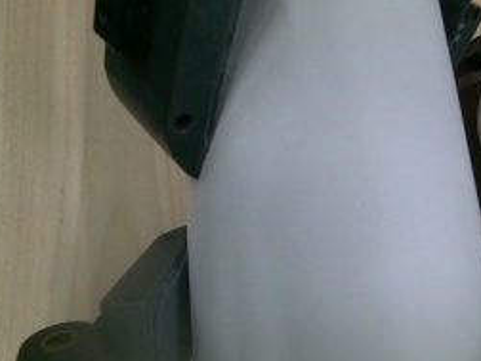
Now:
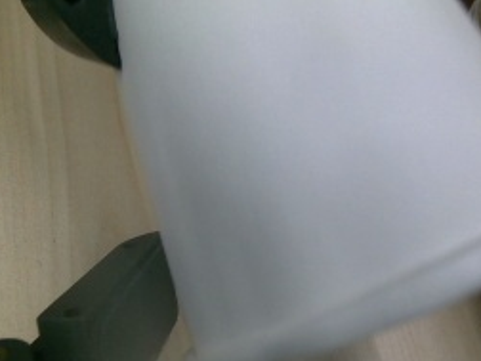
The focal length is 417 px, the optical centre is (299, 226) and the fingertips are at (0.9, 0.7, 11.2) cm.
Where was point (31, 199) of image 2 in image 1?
[41, 171]
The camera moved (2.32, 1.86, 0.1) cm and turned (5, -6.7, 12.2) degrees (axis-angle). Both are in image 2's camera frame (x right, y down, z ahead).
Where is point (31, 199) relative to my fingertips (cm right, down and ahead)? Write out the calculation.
In image 1: (41, 171)
Lens distortion: small
Without the rotation = (41, 171) rotated by (-5, 6.7, -12.2) degrees = (103, 257)
Disparity in x = 103 - 31 = 72 px
Pixels from centre = 103 - 299 = -196 px
Depth = (focal length × move right - pixels from centre × move ahead) / disparity = (417 × 2.32 - (-196) × 0.1) / 72 = (967.44 - (-19.6)) / 72 = 987.04 / 72 = 13.7 cm
Right of the camera = (x - centre x) × depth / focal length = (31 - 299) × 13.7 / 417 = -8.8 cm
Down from the camera = (y - centre y) × depth / focal length = (199 - 226) × 13.7 / 417 = -0.9 cm
Offset = (right, down, depth) - fingertips = (-8.8, -0.9, 13.7) - (0.9, 0.7, 11.2) = (-9.7, -1.6, 2.5) cm
If I closed now, would that point be between the fingertips? no
